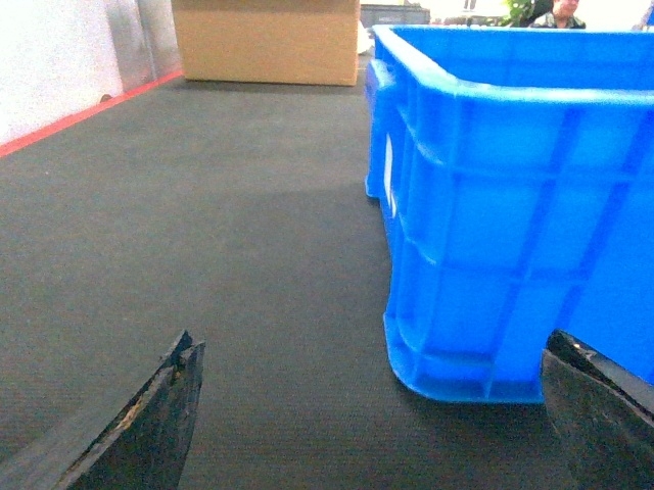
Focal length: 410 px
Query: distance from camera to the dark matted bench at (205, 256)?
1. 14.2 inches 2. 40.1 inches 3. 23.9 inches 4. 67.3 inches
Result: 1.
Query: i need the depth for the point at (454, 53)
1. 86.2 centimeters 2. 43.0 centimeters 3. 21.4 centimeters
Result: 2.
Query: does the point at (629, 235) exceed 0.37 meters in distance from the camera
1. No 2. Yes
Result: 1.
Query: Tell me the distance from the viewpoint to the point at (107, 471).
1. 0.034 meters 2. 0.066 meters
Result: 2.
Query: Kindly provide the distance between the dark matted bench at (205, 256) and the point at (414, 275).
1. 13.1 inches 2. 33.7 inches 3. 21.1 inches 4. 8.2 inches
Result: 4.
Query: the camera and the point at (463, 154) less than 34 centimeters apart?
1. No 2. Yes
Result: 2.
